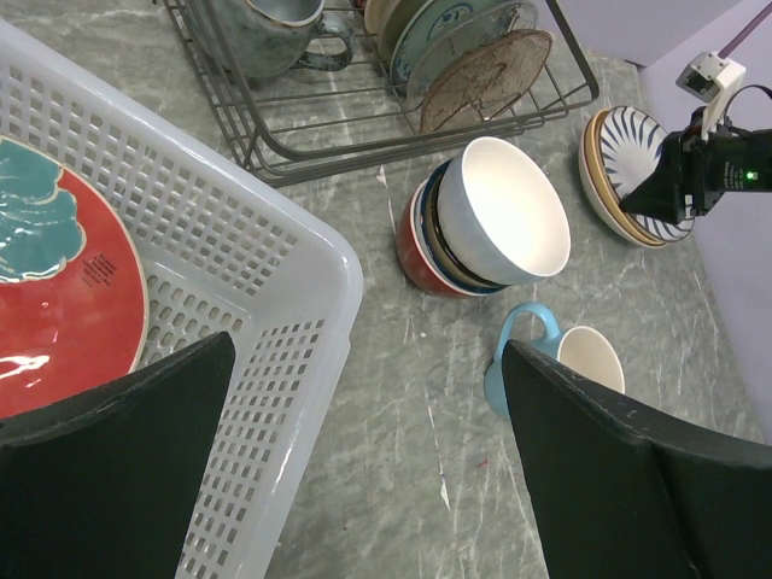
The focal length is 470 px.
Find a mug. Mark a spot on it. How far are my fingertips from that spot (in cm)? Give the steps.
Where the fingertips would meet: at (365, 348), depth: about 14.9 cm
Mug: at (269, 33), depth: about 33.2 cm
Ahead = object depth - fingertip depth = 33.2 - 14.9 = 18.3 cm
Right of the fingertips: about -7.5 cm
Down from the fingertips: about -20.2 cm
Total distance = sqrt(ahead^2 + right^2 + down^2) = sqrt(18.3^2 + (-7.5)^2 + (-20.2)^2) = 28.3 cm
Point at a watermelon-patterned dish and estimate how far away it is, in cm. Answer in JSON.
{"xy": [74, 292], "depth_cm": 28.2}
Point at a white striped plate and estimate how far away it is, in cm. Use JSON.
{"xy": [631, 135], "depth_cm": 67.1}
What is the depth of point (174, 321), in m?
0.334
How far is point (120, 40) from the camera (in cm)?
37.3
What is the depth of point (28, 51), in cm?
23.7
